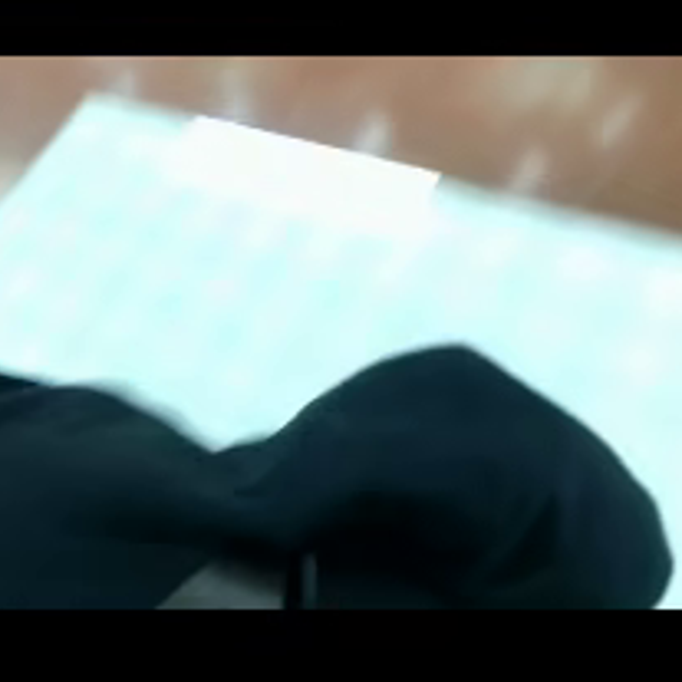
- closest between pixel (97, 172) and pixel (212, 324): pixel (212, 324)
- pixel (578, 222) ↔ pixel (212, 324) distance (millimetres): 355
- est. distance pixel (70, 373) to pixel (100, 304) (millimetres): 83
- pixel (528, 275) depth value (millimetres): 686
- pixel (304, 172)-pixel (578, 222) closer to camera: pixel (578, 222)
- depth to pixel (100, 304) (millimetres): 794
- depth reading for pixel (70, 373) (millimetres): 758
